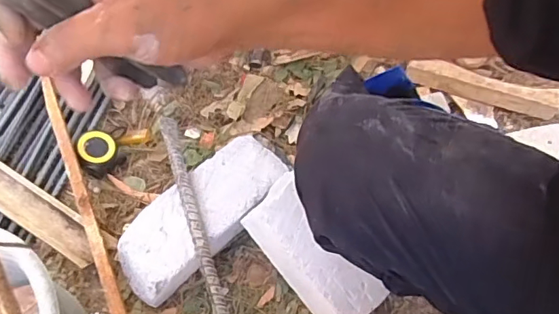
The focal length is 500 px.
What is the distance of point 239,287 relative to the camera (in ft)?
2.312

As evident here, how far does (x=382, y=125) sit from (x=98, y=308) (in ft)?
1.654

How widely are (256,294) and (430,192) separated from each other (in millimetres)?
369

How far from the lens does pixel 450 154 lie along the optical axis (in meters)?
0.413

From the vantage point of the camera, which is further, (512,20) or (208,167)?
(208,167)

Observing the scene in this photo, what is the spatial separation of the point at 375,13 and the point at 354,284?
1.369 feet

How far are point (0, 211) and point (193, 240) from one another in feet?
0.978

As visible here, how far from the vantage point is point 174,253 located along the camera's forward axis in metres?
0.643

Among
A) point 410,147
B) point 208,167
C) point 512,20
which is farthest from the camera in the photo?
point 208,167

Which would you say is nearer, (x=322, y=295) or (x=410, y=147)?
(x=410, y=147)

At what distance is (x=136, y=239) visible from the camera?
64.2 centimetres

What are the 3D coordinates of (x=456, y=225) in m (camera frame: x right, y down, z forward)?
(0.147, 0.059, 0.417)

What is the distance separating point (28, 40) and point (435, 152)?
0.305 m

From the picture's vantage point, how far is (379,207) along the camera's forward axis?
0.416 metres

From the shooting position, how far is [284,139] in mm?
879

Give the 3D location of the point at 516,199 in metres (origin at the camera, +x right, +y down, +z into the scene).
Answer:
(0.187, 0.035, 0.401)

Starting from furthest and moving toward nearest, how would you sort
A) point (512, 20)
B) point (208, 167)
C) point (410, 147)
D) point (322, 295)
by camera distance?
point (208, 167) > point (322, 295) > point (410, 147) > point (512, 20)

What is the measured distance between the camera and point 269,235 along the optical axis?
640mm

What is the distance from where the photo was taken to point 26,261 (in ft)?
1.686

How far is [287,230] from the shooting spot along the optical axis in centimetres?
63.1

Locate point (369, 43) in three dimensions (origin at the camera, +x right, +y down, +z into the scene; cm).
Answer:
(6.1, -7.6, 35.3)

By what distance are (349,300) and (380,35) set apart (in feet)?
1.332
